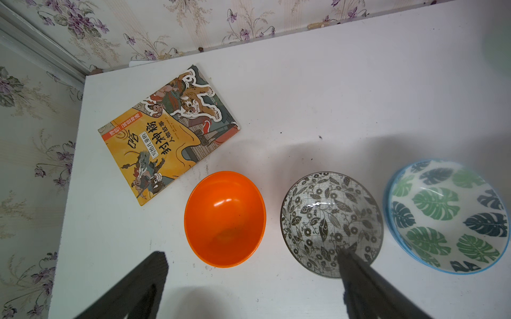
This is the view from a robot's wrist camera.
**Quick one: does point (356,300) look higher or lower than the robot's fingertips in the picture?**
lower

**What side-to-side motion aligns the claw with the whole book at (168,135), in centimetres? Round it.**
left 16 cm

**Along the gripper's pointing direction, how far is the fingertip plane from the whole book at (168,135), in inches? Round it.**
11 in

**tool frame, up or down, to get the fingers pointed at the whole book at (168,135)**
down

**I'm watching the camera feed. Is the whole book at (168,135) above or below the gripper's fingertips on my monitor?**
above

